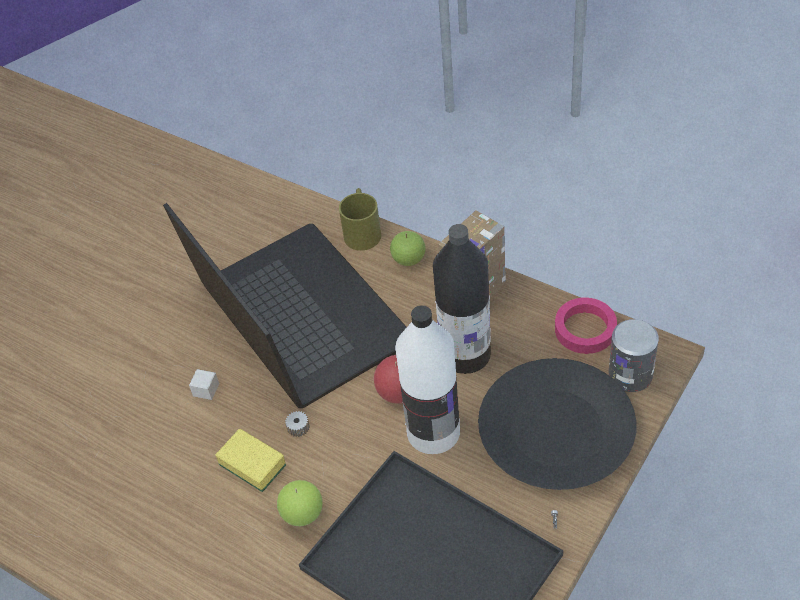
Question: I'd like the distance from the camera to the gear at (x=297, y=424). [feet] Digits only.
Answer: 6.3

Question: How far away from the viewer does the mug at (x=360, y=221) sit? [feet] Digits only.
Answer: 7.0

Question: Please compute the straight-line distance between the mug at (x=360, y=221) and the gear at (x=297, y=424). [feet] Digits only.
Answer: 1.4

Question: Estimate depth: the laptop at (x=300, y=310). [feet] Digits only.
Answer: 6.9

